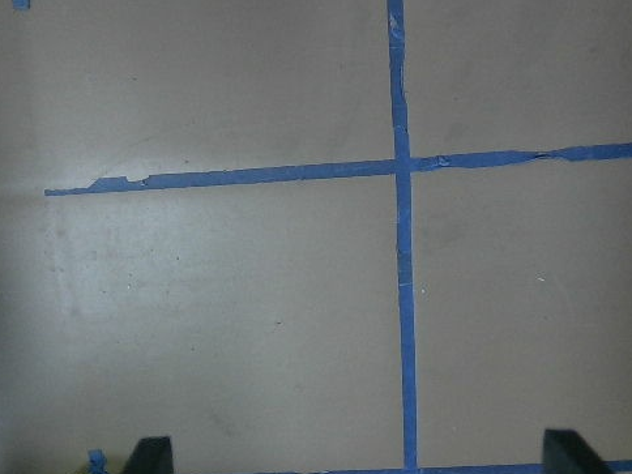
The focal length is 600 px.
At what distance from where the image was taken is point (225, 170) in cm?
41.3

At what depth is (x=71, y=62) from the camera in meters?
0.398

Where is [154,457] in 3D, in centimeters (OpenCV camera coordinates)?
(-3.5, 4.9, 13.4)

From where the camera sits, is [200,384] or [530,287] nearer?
[530,287]

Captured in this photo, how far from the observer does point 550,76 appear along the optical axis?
1.274 ft

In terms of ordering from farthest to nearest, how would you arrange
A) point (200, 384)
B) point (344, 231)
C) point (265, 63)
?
1. point (200, 384)
2. point (344, 231)
3. point (265, 63)

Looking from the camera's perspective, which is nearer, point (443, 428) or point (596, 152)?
point (596, 152)

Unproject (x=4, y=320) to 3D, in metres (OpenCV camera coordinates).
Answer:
(-0.232, 0.062, 0.449)

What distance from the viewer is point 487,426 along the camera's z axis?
456 millimetres

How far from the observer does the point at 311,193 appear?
415mm

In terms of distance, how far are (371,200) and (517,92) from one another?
0.118m

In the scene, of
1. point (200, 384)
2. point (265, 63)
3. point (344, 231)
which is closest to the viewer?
point (265, 63)

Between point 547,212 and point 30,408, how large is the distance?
1.345 ft

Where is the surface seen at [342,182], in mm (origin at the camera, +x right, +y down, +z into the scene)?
(18, -37, 412)

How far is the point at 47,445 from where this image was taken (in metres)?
0.475

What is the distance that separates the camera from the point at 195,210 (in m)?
0.421

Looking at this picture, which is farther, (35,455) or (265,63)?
(35,455)

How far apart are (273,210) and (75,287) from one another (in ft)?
0.516

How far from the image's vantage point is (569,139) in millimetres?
398

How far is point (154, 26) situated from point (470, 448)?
1.241 ft

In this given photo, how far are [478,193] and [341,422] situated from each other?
199mm

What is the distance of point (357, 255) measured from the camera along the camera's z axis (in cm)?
42.5
